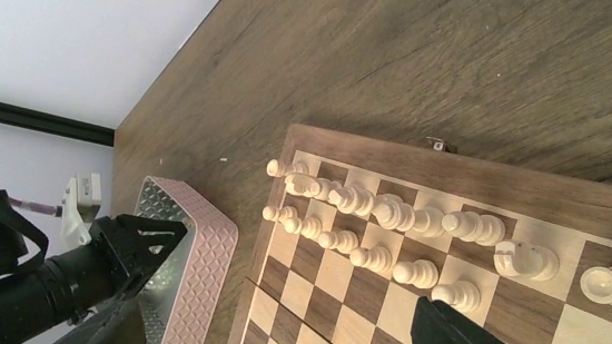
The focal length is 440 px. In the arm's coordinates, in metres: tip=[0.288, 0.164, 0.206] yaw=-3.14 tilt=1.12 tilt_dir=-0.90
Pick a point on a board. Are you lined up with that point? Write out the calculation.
Board: at (495, 182)
Spot straight below the gripper: (576, 327)
Gap right in the picture ≈ -0.023 m
Gap up in the picture ≈ 0.073 m
Picture right, in the arm's axes = (cos(yaw), sin(yaw)) = (cos(-3.14), sin(-3.14)) = (-1.000, -0.002)
Picture up, in the arm's axes = (-sin(yaw), cos(yaw)) = (0.002, -1.000)
Move = gap right × picture right + gap up × picture up = -0.023 × (-1.000, -0.002) + 0.073 × (0.002, -1.000) = (0.023, -0.073) m
Target = tip + move = (0.288, 0.164) + (0.023, -0.073) = (0.311, 0.091) m
Length of the move = √(0.023² + (-0.073)²) = 0.077 m
Lined up (within 0.02 m)? 0.077 ≥ 0.02, so no
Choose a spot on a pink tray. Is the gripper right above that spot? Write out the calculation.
Pink tray: at (189, 282)
Spot straight below the gripper: (576, 327)
Gap right in the picture ≈ -0.320 m
Gap up in the picture ≈ 0.041 m
Picture right, in the arm's axes = (cos(yaw), sin(yaw)) = (cos(-3.14), sin(-3.14)) = (-1.000, -0.002)
Picture up, in the arm's axes = (-sin(yaw), cos(yaw)) = (0.002, -1.000)
Move = gap right × picture right + gap up × picture up = -0.320 × (-1.000, -0.002) + 0.041 × (0.002, -1.000) = (0.320, -0.040) m
Target = tip + move = (0.288, 0.164) + (0.320, -0.040) = (0.608, 0.124) m
Length of the move = √(0.320² + (-0.040)²) = 0.322 m
Lined up (within 0.02 m)? 0.322 ≥ 0.02, so no
